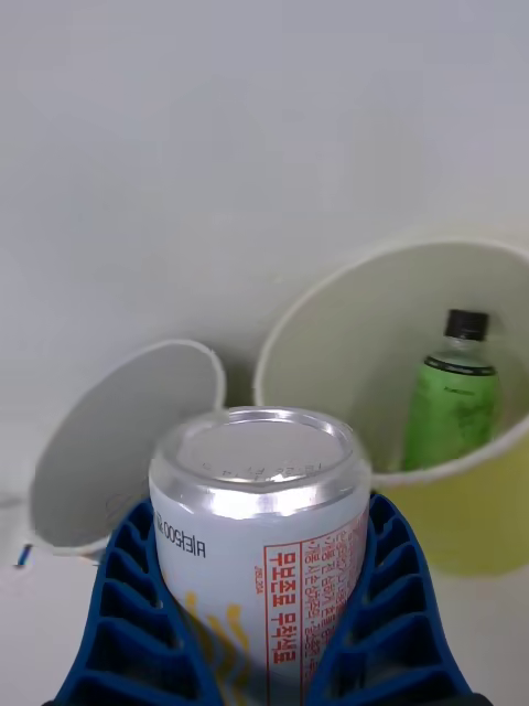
1. Estimate the camera's range to the surface at [234, 380].
0.479 metres
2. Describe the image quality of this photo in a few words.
Soft and slightly grainy
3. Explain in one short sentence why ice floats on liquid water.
Ice floats because it is less dense than liquid water.
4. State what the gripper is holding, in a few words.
An upside-down drink can
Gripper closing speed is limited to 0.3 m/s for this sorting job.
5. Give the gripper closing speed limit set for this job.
0.3 m/s
6. Estimate how far from the lens the surface at [225, 231] is.
0.358 metres
7. So how far away from us is the green-labelled bottle at [452, 397] in this picture?
0.347 metres
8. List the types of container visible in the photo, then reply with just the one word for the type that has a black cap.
Bottle
